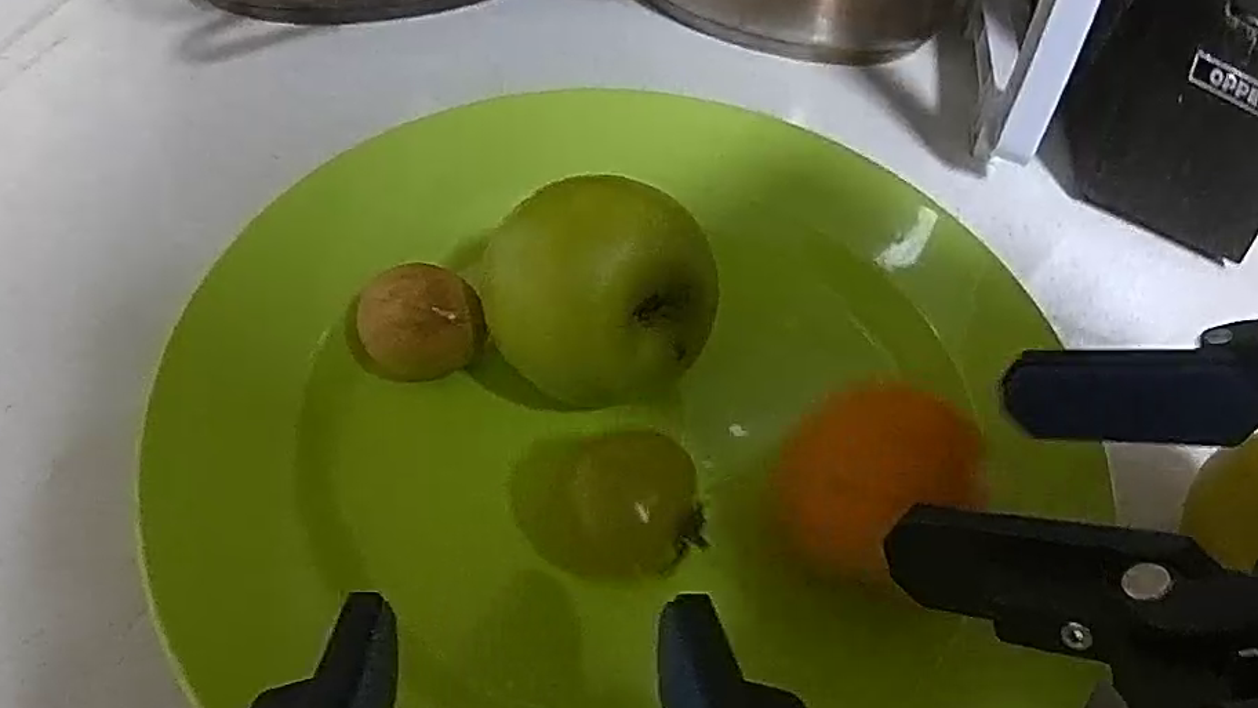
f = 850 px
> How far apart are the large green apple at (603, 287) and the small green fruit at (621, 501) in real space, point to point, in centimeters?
4.1 cm.
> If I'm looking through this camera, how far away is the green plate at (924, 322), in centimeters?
20.4 cm.
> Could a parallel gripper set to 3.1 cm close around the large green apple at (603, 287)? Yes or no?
No.
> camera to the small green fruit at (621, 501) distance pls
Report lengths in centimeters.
15.8 cm.
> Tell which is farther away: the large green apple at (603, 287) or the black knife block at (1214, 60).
The black knife block.
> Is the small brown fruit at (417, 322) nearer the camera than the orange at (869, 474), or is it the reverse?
The orange.
